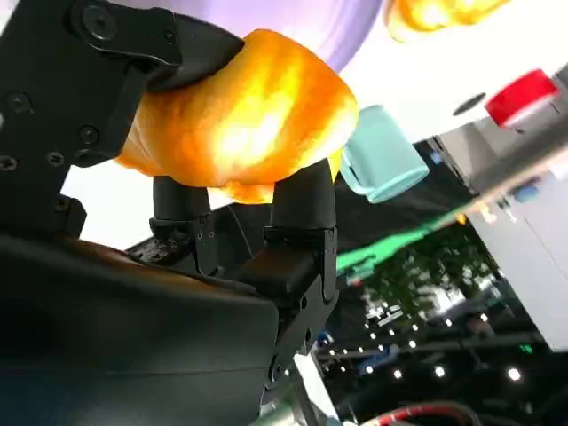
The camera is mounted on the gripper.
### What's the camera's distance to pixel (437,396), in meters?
4.472 m

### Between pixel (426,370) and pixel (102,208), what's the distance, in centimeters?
513.1 cm

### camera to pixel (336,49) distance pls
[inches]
10.1 in

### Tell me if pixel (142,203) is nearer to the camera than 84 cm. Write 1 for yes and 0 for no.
1

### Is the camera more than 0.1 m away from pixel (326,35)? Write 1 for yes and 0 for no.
1

